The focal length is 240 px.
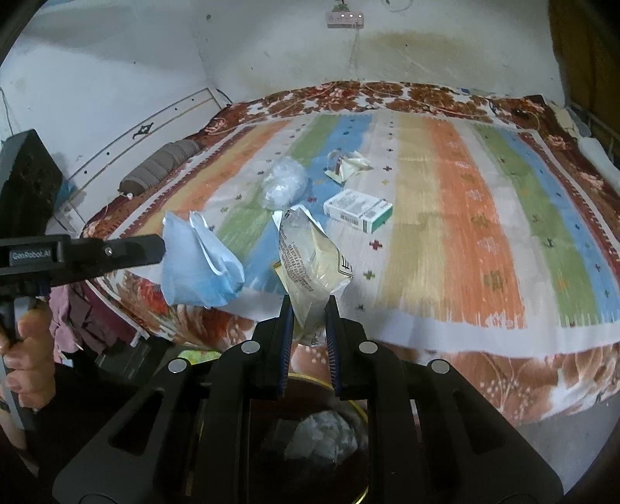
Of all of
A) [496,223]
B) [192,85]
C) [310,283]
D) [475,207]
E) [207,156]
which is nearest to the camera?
[310,283]

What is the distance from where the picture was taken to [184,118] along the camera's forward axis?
3.661ft

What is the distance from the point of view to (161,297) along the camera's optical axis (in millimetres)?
376

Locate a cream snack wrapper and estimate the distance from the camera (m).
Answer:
(310, 264), 0.117 m

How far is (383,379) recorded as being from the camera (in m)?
0.06

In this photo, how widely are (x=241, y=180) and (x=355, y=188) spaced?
31.4 cm

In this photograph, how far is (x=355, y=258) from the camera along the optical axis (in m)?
0.34

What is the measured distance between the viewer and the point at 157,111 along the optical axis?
0.97 m

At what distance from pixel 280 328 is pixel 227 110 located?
5.001 ft

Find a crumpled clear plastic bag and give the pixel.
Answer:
(283, 186)

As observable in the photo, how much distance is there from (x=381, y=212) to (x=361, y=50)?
3.434 feet

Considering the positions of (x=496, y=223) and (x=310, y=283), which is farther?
(x=496, y=223)

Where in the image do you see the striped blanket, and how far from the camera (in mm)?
[465, 233], 329 mm

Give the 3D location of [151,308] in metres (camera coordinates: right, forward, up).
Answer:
(-0.319, 0.398, -0.128)

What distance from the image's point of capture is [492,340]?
0.662 ft

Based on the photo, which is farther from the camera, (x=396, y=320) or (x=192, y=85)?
(x=192, y=85)

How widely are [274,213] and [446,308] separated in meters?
0.34

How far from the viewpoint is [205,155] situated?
2.841 ft

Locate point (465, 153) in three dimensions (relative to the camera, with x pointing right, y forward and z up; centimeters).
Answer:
(42.5, 50.3, 24.6)

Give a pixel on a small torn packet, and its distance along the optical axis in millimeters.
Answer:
(347,165), 475 millimeters

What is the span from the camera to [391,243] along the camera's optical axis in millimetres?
348
